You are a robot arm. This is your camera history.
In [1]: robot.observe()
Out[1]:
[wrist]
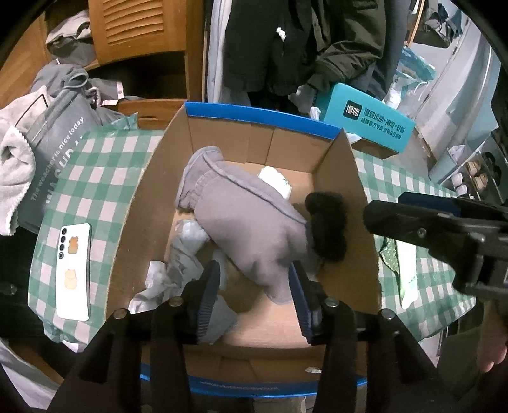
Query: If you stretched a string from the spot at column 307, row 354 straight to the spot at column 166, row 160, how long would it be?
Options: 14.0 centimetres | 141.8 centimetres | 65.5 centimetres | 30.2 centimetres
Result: 30.2 centimetres
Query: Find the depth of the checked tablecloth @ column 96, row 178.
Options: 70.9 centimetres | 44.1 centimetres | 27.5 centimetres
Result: 27.5 centimetres
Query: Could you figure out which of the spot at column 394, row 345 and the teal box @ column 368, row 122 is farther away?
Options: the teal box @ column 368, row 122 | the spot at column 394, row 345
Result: the teal box @ column 368, row 122
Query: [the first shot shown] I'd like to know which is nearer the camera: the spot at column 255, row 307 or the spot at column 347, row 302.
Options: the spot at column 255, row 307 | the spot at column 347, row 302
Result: the spot at column 347, row 302
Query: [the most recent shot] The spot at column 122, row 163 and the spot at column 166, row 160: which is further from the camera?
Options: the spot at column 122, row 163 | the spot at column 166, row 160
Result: the spot at column 122, row 163
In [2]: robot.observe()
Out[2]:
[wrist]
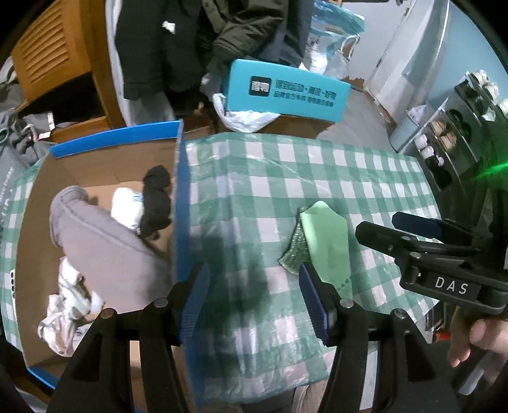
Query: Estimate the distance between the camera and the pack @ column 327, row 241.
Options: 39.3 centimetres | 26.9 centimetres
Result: 26.9 centimetres
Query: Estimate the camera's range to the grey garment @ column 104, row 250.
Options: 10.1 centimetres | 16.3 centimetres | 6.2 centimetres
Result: 16.3 centimetres
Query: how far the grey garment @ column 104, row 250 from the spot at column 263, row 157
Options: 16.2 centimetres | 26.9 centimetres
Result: 26.9 centimetres
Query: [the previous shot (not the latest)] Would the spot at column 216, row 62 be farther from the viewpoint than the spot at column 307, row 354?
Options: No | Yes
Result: Yes
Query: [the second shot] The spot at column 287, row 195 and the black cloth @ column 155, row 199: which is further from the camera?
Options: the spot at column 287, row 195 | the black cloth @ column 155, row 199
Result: the spot at column 287, row 195
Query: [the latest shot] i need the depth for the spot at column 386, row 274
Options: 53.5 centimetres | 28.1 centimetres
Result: 28.1 centimetres
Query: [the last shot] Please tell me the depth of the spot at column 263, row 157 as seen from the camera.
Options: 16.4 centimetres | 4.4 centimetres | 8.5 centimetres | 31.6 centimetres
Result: 31.6 centimetres
